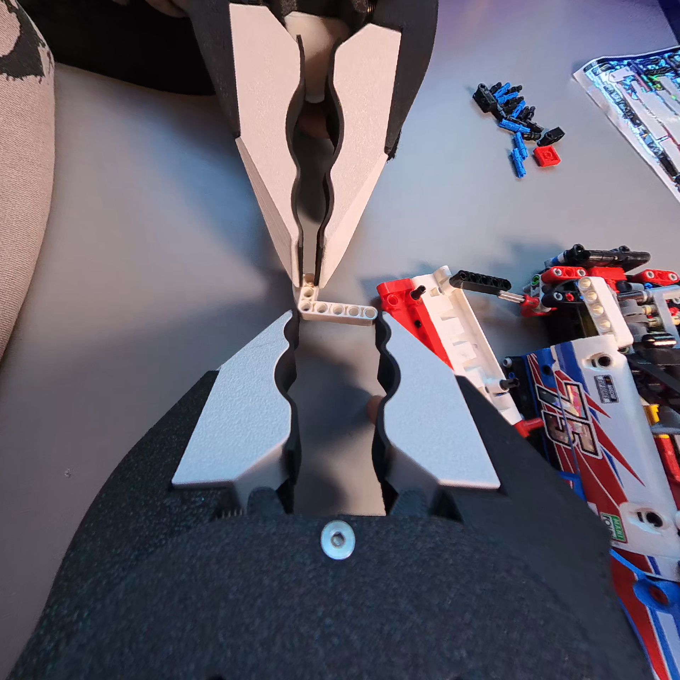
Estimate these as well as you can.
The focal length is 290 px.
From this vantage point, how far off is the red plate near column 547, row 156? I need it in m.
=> approx. 0.224 m
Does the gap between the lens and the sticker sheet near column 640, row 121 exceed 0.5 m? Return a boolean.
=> false
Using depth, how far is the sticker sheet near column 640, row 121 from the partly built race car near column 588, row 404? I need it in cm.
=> approx. 29.7 cm
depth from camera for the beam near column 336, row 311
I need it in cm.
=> approx. 14.4 cm
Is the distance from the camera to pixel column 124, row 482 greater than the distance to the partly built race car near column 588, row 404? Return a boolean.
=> false
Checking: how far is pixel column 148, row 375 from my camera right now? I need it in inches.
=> approx. 5.7 in
